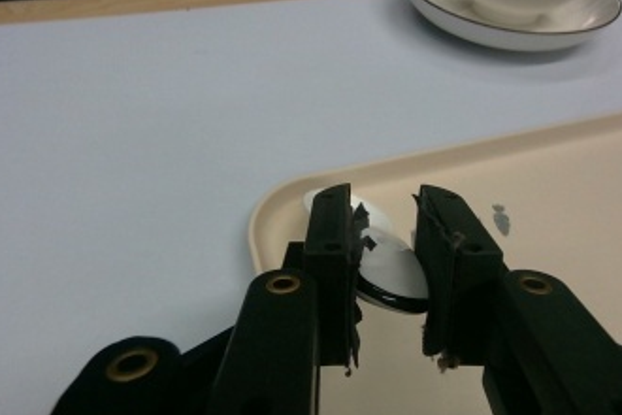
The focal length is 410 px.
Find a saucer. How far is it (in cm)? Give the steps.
Location: (598, 12)
Edges: (425, 16), (617, 16)
Span in pixels = 617 - 425 = 192 px
Actual span ≈ 14.8 cm
Distance = focal length · actual span / span in pixels = 410 · 14.8 / 192 = 31.6 cm
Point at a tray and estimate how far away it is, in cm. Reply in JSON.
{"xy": [617, 187], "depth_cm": 23.1}
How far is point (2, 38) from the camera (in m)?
0.31
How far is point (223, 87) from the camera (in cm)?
27.8
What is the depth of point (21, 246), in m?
0.19
